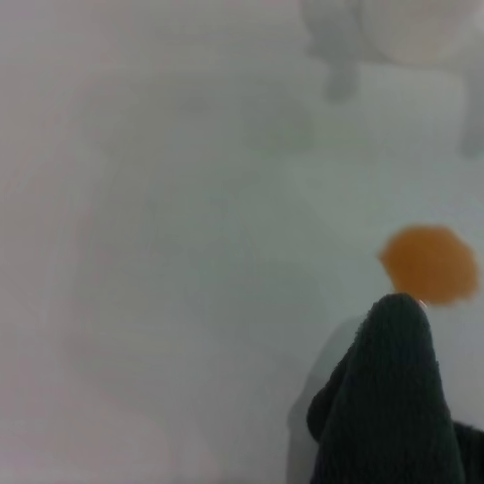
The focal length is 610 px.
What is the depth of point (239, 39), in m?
0.31
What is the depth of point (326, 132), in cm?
28.7
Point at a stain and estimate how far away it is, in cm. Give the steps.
Location: (429, 262)
Opposite edges: (383, 265), (476, 265)
Size in pixels = 476 − 383 = 93 px
Actual size ≈ 4.0 cm
Depth = focal length × actual size ÷ size in pixels = 610 × 4.0 ÷ 93 = 26.2 cm
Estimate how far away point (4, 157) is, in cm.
26.4
